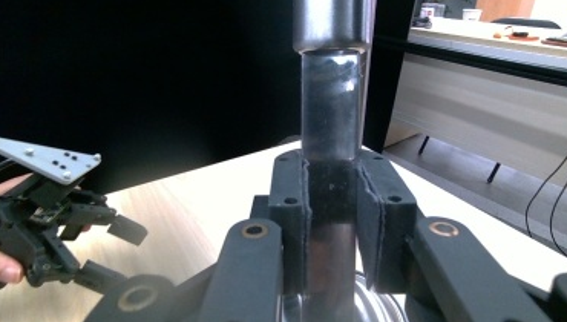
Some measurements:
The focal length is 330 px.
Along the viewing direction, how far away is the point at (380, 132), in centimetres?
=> Roughly 141 centimetres.
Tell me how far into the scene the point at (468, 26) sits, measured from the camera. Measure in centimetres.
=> Looks like 152 centimetres.
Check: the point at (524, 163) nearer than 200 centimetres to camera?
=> Yes
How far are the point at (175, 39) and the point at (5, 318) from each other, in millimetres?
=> Estimated: 652 millimetres.
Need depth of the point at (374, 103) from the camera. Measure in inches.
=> It's about 53 inches away.
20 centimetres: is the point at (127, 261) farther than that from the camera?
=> Yes
